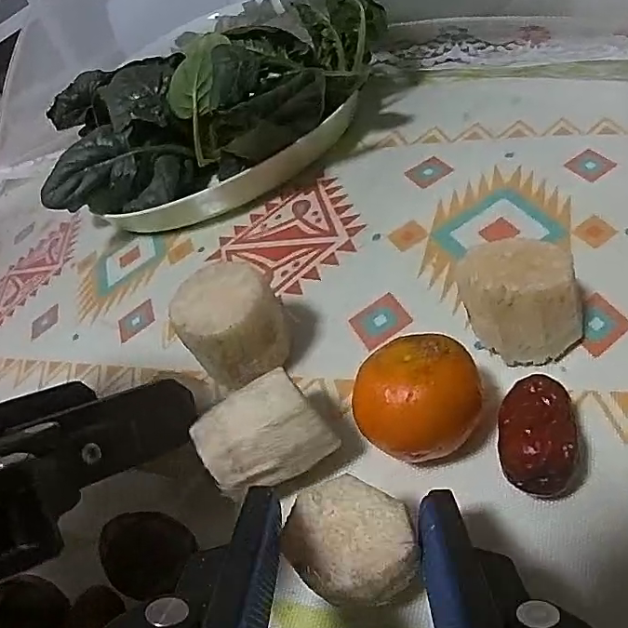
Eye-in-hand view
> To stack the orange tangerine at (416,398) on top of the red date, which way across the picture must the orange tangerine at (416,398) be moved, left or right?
Right.
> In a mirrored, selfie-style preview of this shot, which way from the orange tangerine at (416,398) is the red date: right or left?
Left.
